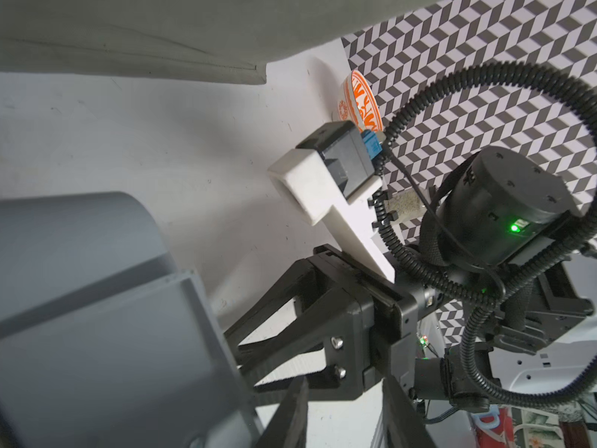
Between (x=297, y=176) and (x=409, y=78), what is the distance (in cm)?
61.6

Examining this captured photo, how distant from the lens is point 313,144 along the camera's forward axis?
0.12 m

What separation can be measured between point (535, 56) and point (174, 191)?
0.68 m

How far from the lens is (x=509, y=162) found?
0.14 m

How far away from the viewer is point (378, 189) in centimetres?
14.3

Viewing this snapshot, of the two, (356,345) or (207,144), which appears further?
(207,144)

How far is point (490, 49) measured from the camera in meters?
0.49

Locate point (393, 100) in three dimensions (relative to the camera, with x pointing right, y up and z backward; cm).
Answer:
(24.2, 28.9, -61.7)

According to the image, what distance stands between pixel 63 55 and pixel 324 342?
0.706ft

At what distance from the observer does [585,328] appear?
16.6 cm

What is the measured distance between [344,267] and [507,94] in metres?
0.60

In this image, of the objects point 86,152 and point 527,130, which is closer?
point 86,152

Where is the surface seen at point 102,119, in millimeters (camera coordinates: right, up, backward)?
(-118, 60, -166)

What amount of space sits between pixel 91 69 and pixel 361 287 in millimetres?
205

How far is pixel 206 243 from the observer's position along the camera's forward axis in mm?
204

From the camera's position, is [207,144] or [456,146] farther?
[456,146]

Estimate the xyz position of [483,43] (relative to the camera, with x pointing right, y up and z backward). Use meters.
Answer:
(0.386, 0.352, -0.494)

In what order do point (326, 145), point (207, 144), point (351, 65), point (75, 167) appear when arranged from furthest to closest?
point (351, 65) > point (207, 144) > point (75, 167) > point (326, 145)

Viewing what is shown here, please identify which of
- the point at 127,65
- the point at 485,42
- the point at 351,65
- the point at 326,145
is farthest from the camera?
the point at 351,65

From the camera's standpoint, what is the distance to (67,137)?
0.493 feet

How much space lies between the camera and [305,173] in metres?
0.12

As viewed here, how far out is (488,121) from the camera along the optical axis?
0.52m

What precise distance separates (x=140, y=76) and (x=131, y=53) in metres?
0.01
